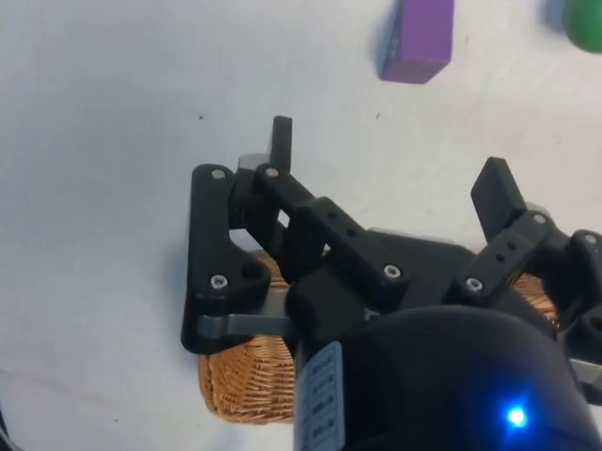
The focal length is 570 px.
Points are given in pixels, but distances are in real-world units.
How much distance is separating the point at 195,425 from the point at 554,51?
51.0 cm

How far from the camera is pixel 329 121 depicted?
37.0 cm

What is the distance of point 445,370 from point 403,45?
0.782ft

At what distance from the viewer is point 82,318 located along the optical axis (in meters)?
0.50

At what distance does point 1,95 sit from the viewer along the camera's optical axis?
0.35 m

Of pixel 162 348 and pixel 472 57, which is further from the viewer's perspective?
pixel 162 348

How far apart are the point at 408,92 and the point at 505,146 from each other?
81 mm

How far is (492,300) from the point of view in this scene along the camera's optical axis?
5.41 inches

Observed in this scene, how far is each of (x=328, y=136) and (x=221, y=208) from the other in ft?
0.73

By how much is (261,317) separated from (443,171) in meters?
0.28

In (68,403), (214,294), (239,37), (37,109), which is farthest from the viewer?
(68,403)

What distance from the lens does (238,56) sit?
1.113 ft

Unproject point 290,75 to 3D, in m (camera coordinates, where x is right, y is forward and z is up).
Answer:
(-0.008, 0.347, 0.097)

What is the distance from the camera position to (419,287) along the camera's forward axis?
142 millimetres

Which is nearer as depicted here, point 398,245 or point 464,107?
point 398,245

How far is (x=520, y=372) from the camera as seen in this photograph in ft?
0.36

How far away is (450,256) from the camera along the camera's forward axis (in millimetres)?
154

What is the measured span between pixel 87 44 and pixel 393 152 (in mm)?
201

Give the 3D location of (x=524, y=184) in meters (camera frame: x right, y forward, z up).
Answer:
(0.157, 0.408, 0.036)

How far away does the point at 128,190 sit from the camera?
407mm

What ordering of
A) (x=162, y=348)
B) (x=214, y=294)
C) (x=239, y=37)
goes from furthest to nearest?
1. (x=162, y=348)
2. (x=239, y=37)
3. (x=214, y=294)

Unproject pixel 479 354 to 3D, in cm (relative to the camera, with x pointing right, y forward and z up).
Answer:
(3.4, 11.0, -2.3)

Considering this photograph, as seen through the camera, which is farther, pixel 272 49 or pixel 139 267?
pixel 139 267
